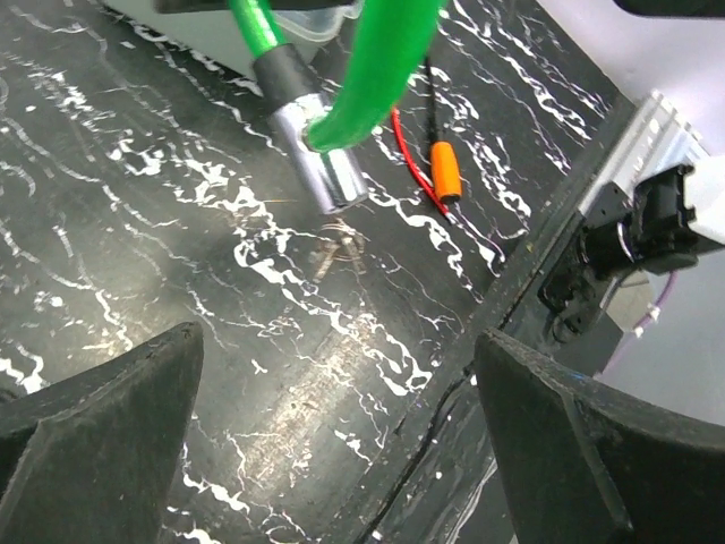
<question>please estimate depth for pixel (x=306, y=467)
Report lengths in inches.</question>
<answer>16 in</answer>
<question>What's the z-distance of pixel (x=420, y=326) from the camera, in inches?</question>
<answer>19 in</answer>
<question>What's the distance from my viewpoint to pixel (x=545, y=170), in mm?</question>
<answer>591 mm</answer>
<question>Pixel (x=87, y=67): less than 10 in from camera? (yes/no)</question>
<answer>no</answer>
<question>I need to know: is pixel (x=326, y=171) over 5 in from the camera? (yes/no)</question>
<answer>yes</answer>
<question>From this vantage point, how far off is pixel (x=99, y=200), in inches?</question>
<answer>15 in</answer>
